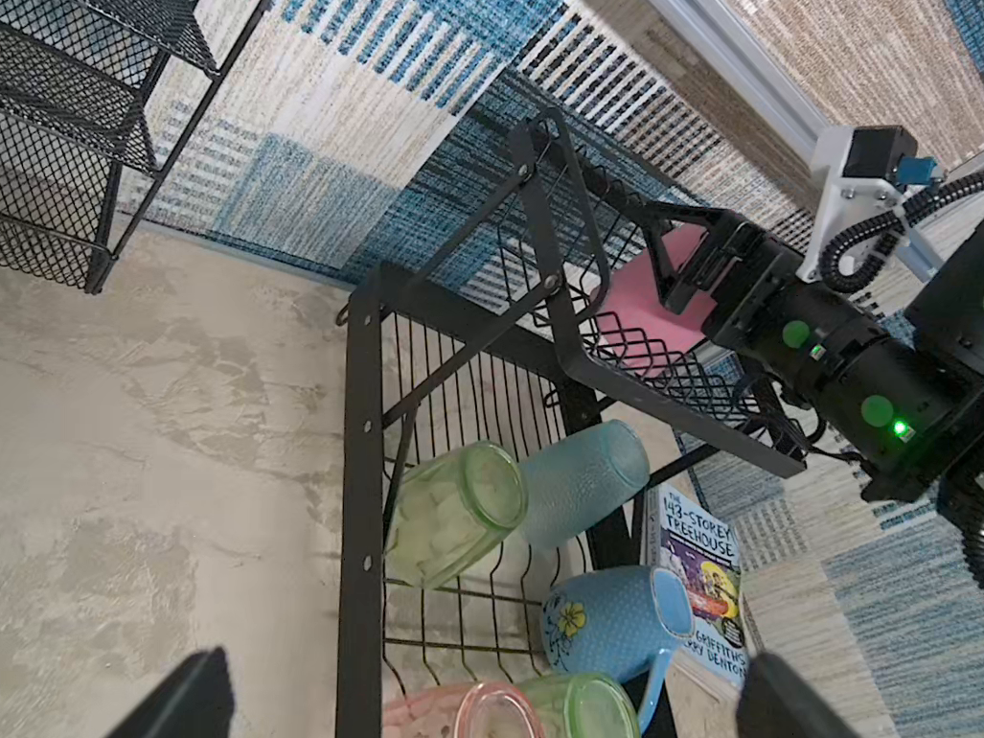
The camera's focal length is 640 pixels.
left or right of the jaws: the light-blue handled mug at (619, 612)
Right.
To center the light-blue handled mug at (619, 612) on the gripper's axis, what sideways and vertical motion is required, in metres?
Right 0.100 metres, down 0.323 metres.
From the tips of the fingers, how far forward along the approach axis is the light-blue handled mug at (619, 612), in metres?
0.286 metres.
